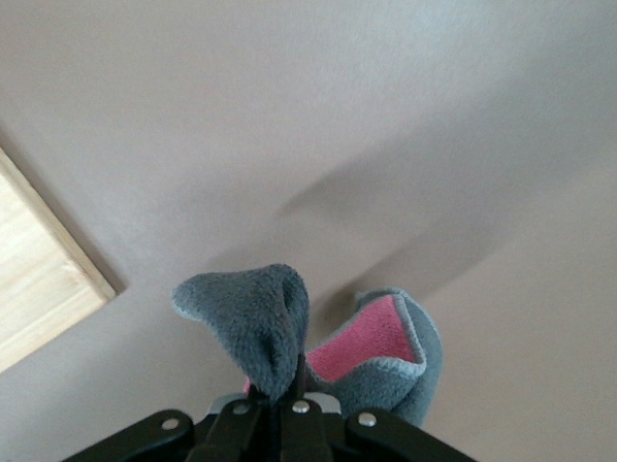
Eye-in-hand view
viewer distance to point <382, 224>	11.4 in.
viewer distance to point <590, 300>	11.7 in.
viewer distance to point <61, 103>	10.8 in.
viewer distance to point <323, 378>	7.3 in.
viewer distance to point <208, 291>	5.9 in.
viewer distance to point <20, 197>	11.0 in.
